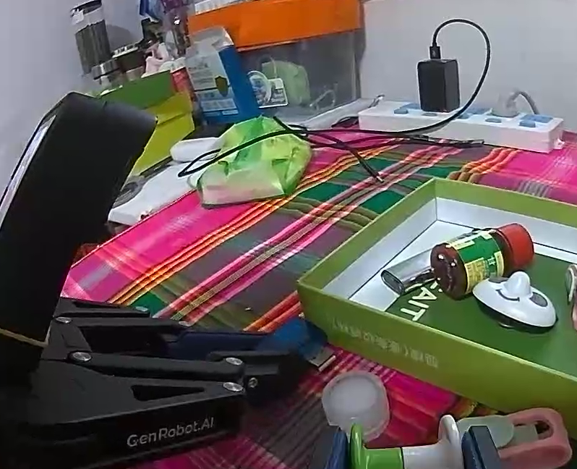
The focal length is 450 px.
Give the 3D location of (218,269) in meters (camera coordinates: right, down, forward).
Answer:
(-0.053, 0.025, 0.332)

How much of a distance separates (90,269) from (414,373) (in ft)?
1.088

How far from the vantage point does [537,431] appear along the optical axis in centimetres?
13.3

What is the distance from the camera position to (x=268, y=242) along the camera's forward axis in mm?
351

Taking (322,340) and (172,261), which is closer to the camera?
(322,340)

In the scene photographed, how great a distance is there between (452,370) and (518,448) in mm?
48

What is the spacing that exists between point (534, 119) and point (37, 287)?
508 mm

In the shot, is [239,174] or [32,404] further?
[239,174]

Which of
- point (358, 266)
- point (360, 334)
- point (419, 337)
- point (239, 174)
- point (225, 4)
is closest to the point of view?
point (419, 337)

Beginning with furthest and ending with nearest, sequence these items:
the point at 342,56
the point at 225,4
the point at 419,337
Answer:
the point at 342,56 > the point at 225,4 > the point at 419,337

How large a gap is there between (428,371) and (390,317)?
3.1 cm

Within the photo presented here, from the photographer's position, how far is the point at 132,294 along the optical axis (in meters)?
0.336

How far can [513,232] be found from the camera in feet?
0.755

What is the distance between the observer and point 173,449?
0.393 ft

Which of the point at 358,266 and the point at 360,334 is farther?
the point at 358,266

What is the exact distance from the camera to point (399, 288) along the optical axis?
247 millimetres

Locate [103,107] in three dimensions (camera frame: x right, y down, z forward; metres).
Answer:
(-0.051, -0.035, 0.109)

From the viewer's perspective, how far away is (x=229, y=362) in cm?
17.1

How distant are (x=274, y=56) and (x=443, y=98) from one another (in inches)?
12.18

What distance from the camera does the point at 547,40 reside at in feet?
1.779

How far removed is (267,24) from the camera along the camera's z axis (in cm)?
64.6

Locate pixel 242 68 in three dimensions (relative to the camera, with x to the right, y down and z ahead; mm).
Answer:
(-89, -282, 720)

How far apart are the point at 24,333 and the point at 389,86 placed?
2.531 feet
